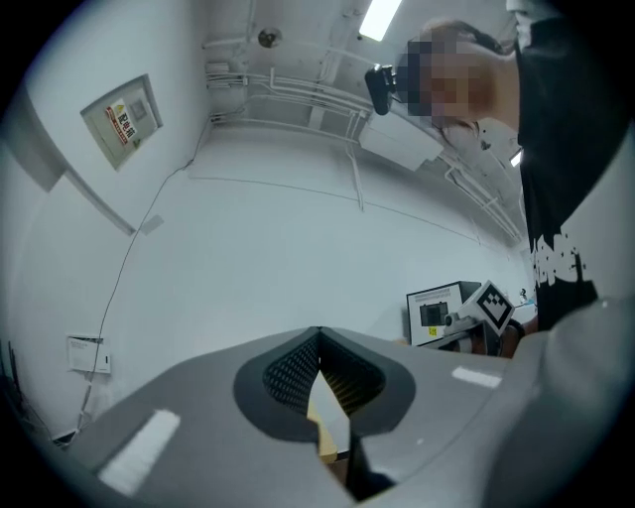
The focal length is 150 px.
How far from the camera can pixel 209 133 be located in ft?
4.04

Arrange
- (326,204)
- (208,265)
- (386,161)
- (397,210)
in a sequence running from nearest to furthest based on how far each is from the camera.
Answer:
(208,265) < (326,204) < (397,210) < (386,161)

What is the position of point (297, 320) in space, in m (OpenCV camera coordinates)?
(-0.117, 0.404, 0.841)

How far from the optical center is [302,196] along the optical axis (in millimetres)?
1198

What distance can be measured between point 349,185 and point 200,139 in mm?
1694

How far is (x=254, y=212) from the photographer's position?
1.05 meters

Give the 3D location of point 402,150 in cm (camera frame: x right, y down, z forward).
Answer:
(99.7, -120.6, 139.0)

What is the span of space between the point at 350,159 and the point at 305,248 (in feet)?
4.16

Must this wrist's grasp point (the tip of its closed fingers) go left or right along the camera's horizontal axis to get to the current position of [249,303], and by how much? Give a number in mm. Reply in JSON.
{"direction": "left", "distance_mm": 408}

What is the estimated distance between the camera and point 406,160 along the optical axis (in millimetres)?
1477

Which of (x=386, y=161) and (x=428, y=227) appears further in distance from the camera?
(x=386, y=161)

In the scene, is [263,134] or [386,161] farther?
[386,161]

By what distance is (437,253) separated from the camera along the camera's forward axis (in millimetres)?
1308

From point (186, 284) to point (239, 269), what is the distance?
37.0cm

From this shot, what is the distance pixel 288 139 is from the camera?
4.906ft

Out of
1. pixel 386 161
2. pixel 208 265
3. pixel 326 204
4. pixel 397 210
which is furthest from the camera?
pixel 386 161

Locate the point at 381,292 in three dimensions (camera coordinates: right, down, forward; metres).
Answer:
(0.474, 0.284, 1.022)

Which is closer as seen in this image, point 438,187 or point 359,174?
point 359,174

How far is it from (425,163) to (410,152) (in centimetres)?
74.6

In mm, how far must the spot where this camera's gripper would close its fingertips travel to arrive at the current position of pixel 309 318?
827

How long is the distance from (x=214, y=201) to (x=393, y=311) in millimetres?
1609

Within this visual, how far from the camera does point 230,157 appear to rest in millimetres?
1223

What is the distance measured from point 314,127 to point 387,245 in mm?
1690

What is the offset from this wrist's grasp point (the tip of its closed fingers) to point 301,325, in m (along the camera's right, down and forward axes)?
(-0.101, 0.380, 0.726)

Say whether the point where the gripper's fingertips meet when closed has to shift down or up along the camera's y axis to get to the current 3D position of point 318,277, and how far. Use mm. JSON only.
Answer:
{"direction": "down", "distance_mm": 104}

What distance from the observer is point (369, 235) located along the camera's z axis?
3.904 ft

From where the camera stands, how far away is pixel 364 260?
1.09m
